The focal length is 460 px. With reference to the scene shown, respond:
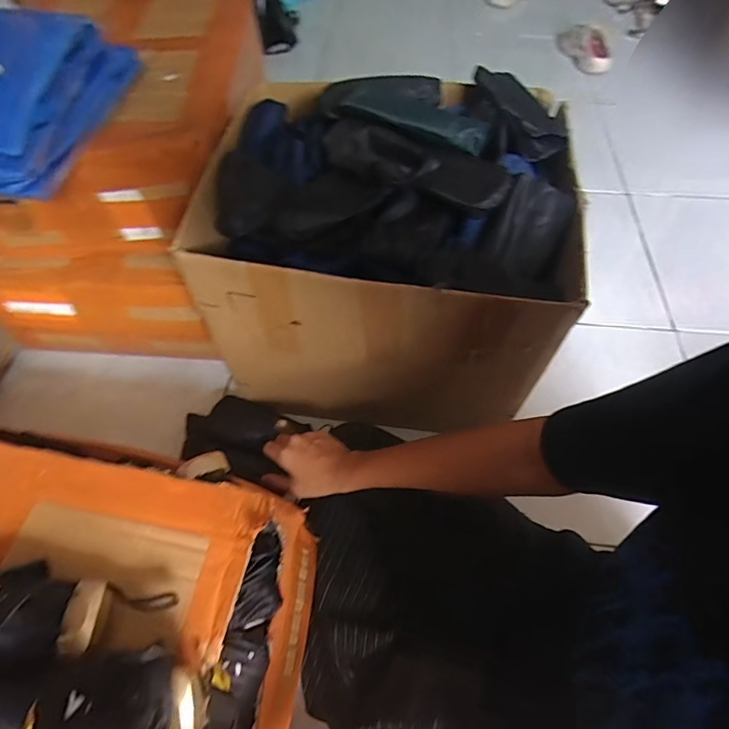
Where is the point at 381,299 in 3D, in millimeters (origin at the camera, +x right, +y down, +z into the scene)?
(18, -67, 473)

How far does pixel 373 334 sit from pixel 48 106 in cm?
41.5

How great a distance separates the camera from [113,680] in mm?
313

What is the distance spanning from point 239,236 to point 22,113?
253 mm

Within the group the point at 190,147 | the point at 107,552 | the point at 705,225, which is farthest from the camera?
the point at 705,225

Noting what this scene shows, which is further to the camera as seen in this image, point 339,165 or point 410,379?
point 410,379

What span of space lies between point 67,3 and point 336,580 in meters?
1.037

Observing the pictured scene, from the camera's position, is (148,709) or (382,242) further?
(382,242)

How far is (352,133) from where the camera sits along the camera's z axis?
21.53 inches

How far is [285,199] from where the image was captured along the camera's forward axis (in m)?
0.519

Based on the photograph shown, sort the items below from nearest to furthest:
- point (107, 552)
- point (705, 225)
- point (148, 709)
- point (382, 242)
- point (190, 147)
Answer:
point (148, 709) < point (107, 552) < point (382, 242) < point (190, 147) < point (705, 225)

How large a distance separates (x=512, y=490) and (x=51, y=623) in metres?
0.398

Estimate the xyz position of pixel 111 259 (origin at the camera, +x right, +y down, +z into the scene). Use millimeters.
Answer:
(-376, -156, 681)

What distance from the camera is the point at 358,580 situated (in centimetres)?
51.0

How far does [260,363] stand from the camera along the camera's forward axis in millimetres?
619

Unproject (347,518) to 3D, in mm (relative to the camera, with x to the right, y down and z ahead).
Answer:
(-21, 185, 553)

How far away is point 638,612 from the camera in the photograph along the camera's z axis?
0.298 metres

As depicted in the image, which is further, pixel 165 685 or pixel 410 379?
pixel 410 379

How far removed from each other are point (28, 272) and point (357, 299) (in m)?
0.533

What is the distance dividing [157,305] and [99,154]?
20.6 cm

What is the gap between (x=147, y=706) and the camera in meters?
0.301

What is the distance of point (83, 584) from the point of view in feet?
1.206

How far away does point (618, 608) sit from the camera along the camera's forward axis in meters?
0.318
